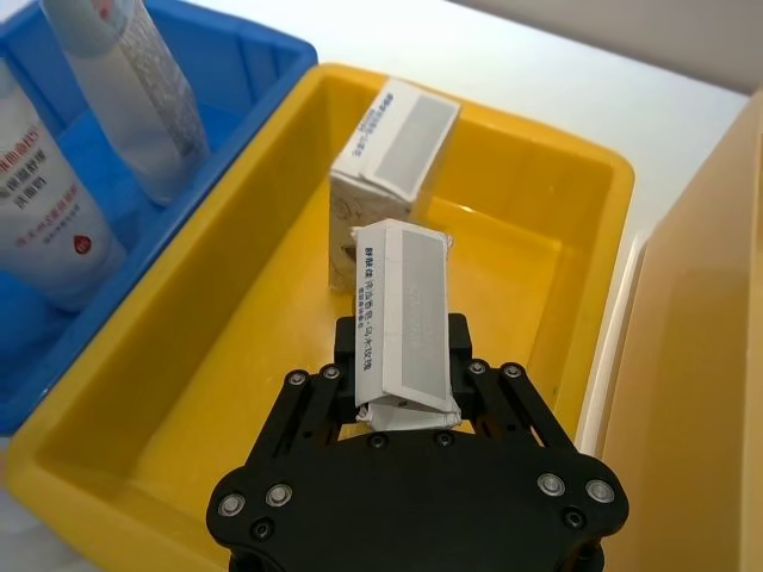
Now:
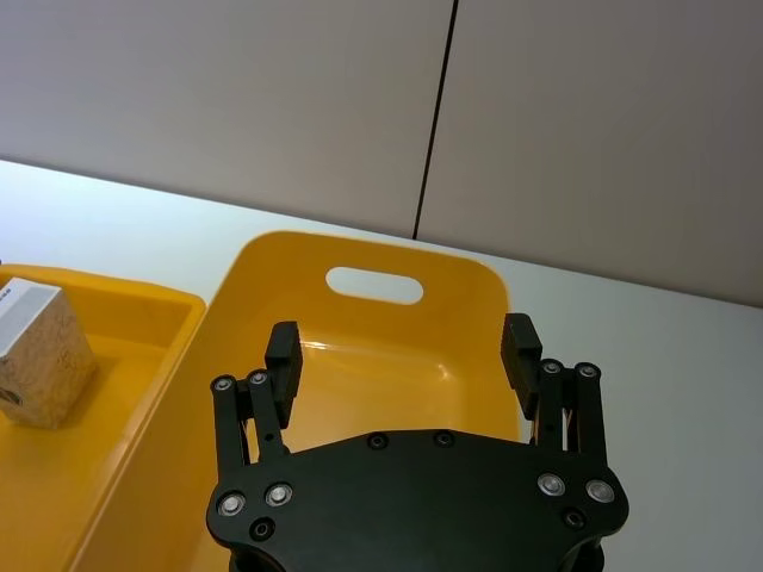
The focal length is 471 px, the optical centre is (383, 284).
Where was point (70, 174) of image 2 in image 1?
out of view
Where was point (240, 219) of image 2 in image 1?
[567, 53]
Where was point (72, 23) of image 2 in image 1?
out of view
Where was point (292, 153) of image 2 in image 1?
out of view
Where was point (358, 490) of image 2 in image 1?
on the gripper
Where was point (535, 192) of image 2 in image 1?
out of view
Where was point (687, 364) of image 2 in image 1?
out of view
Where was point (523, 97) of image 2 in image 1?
out of view
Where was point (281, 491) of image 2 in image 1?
on the gripper
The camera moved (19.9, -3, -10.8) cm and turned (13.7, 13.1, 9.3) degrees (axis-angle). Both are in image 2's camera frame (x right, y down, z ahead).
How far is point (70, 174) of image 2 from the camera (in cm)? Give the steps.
Match in image 1: out of view, so can't triangulate
Estimated depth ≈ 57.3 cm
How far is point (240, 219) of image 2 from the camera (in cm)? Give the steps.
Match in image 1: (567, 53)
Lens distortion: small
Without the rotation = (567, 53) rotated by (-13.7, -13.1, -9.3) degrees = (416, 173)
Disparity in x = 416 − 240 = 176 px
Pixels from centre = 416 − 383 = 33 px
Depth = (focal length × move right − pixels from centre × move ahead) ÷ disparity = (471 × 19.9 − 33 × (-10.8)) ÷ 176 = (9372.9 − (-356.4)) ÷ 176 = 9729.3 ÷ 176 = 55.3 cm
